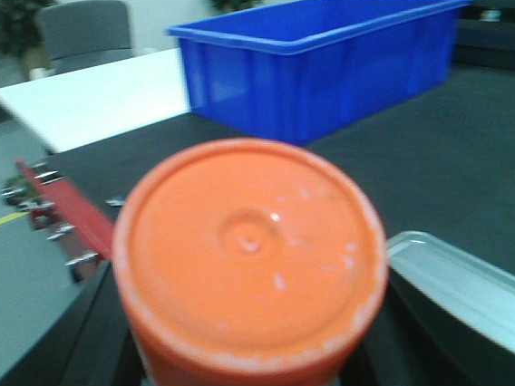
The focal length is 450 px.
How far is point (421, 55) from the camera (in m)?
0.866
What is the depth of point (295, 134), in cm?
73.2
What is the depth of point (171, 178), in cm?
9.3
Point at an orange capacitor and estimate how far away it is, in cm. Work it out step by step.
Position in the image: (249, 255)
Edges: (114, 268), (387, 268)
Size in pixels = 387 - 114 = 273 px
Real size ≈ 4.8 cm
Distance = focal length · real size / size in pixels = 450 · 4.8 / 273 = 7.9 cm
